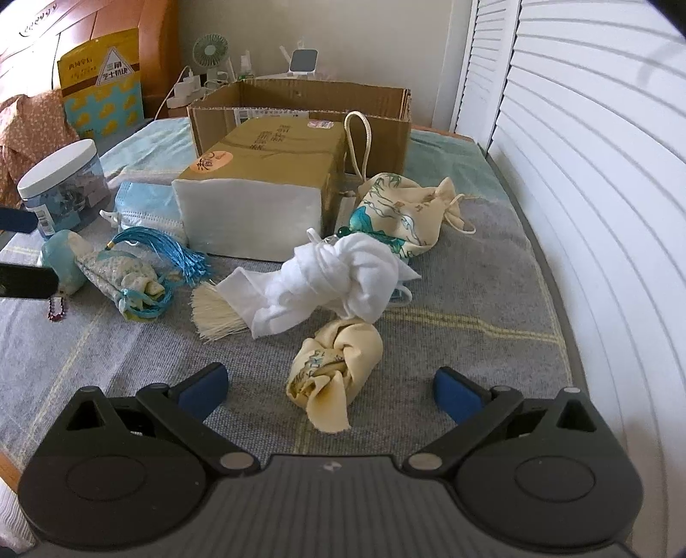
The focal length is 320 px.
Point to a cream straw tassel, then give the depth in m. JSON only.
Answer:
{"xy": [219, 313], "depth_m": 0.172}

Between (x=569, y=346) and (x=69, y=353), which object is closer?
(x=69, y=353)

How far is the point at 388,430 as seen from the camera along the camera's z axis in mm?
135

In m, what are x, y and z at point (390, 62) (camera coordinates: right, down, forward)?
(0.175, -0.691, 0.752)

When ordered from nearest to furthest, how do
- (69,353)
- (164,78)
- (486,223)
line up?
(69,353), (486,223), (164,78)

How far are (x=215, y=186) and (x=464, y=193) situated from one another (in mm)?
226

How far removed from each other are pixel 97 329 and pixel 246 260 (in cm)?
11.4

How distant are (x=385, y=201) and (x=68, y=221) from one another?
29.9 cm

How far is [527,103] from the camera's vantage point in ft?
0.907

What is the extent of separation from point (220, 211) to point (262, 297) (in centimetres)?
6.7

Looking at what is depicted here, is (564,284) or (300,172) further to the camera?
(564,284)

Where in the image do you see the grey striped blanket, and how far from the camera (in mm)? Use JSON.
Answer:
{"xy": [472, 301], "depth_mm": 188}

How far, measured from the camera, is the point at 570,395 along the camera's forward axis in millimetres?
73

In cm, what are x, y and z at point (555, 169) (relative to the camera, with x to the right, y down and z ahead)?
(20.9, -11.8, 22.6)

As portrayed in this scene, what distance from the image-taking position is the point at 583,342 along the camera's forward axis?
17.2 centimetres

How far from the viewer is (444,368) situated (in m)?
0.135

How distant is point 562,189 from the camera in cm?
21.7

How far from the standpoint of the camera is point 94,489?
37 millimetres

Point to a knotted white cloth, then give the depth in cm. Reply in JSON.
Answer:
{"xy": [334, 279], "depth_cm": 13.7}

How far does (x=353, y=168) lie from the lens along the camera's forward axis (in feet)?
0.962
